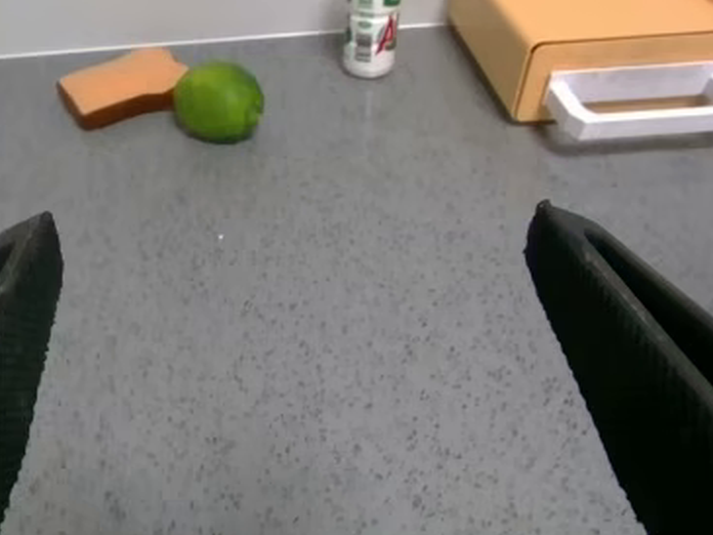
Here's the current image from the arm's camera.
<question>Give the depth of the spot at pixel (227, 391) relative to the camera. Report lengths in meters. Roughly is fine. Leave out the unit.</question>
<answer>0.37</answer>
<question>Who is nearer to the camera, the spot at pixel (438, 494) or the spot at pixel (102, 286)?</question>
<answer>spot at pixel (438, 494)</answer>
<question>What distance separates the spot at pixel (202, 122) from the camera in meters? Roughly is fine. Leave out the unit.</question>
<answer>0.52</answer>
<question>How far away from the viewer does the spot at pixel (141, 112) sit in meters? Roughly is fine. Leave out the unit.</question>
<answer>0.56</answer>
<question>Work out how far the spot at pixel (227, 391) is from the spot at pixel (635, 180). Report lengths in meters. Roughly is fine. Leave out the unit.</question>
<answer>0.36</answer>
